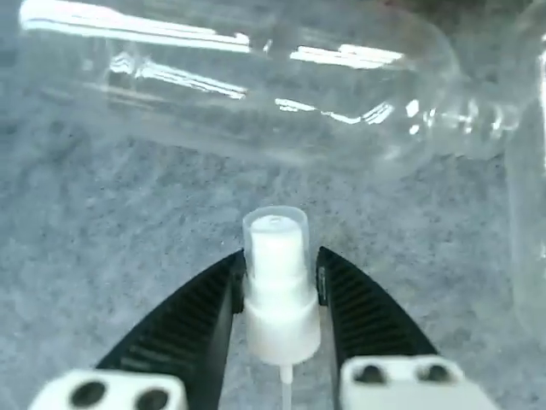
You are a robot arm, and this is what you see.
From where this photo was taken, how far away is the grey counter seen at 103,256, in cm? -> Around 14.3 cm.
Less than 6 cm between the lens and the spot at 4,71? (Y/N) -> N
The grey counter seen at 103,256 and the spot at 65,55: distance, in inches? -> About 2.7 in.
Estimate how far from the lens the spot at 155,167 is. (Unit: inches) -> I'd say 5.0 in.
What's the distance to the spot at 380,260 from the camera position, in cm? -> Its depth is about 13.6 cm.
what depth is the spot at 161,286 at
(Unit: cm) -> That's 14.6 cm.
